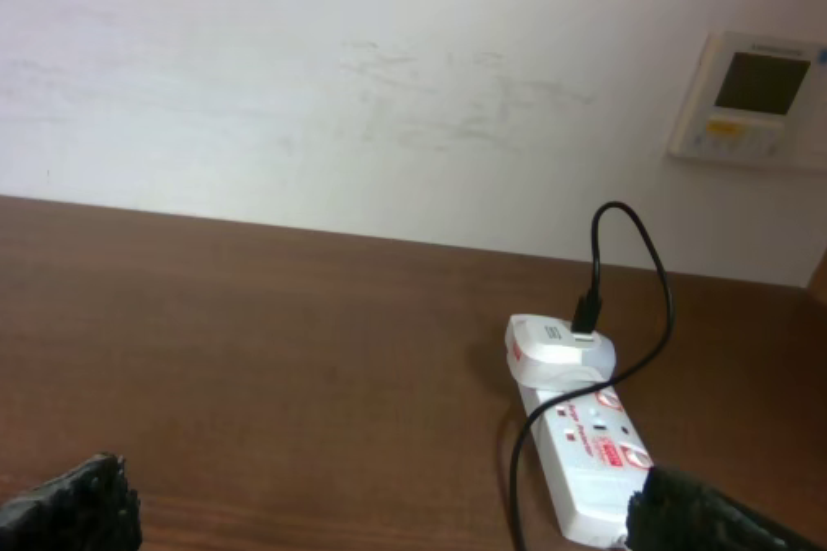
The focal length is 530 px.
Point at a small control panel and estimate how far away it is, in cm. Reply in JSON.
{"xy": [760, 98], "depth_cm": 55.9}
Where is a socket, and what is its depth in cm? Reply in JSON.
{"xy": [587, 450], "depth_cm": 32.0}
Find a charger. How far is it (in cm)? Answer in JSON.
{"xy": [561, 349], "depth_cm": 36.1}
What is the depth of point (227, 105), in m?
0.56
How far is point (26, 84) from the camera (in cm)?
54.8
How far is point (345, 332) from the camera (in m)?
0.45
